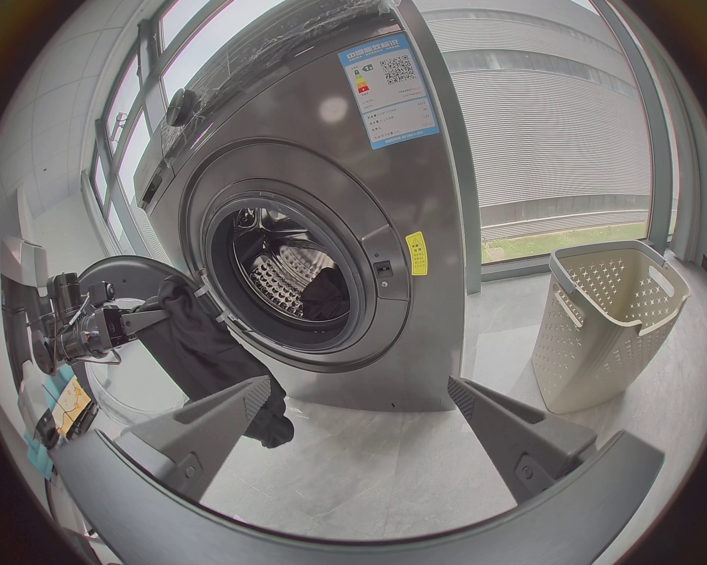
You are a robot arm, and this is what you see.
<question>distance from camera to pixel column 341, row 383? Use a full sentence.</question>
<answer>Seen from the camera, pixel column 341, row 383 lies at a depth of 0.431 metres.</answer>
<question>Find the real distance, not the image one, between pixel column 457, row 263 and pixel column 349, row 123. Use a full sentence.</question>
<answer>The distance of pixel column 457, row 263 from pixel column 349, row 123 is about 0.186 metres.</answer>
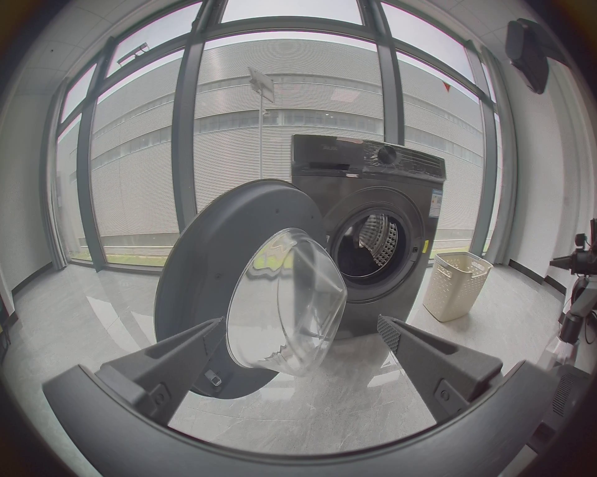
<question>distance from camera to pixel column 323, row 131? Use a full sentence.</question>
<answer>Seen from the camera, pixel column 323, row 131 lies at a depth of 0.956 metres.</answer>
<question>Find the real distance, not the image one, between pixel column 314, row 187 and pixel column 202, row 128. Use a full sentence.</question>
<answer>The distance of pixel column 314, row 187 from pixel column 202, row 128 is about 1.046 metres.</answer>
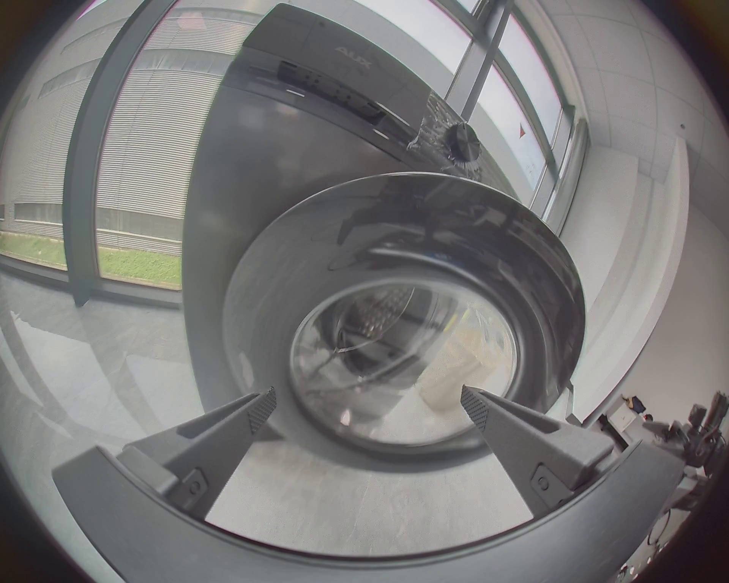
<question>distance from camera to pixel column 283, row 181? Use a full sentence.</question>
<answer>Seen from the camera, pixel column 283, row 181 lies at a depth of 0.174 metres.</answer>
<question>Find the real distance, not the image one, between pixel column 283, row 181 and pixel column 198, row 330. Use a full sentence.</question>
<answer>The distance of pixel column 283, row 181 from pixel column 198, row 330 is about 0.214 metres.</answer>
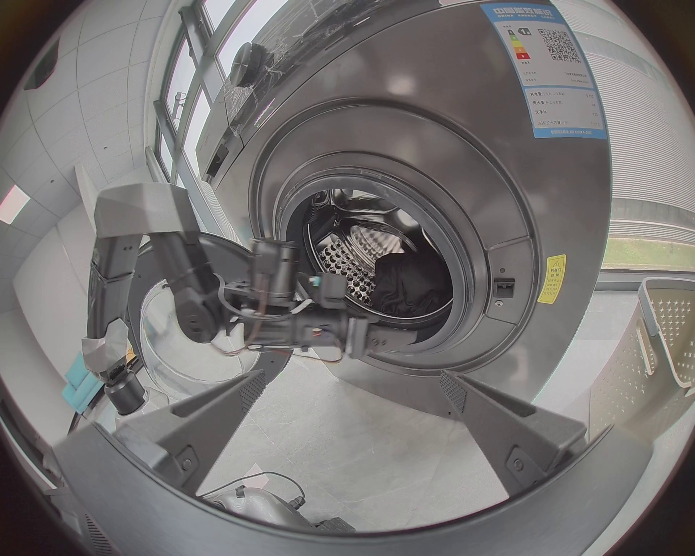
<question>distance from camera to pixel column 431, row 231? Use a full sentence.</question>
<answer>Seen from the camera, pixel column 431, row 231 lies at a depth of 0.168 metres.</answer>
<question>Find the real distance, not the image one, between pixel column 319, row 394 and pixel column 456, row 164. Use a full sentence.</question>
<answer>The distance of pixel column 319, row 394 from pixel column 456, row 164 is about 0.749 metres.</answer>
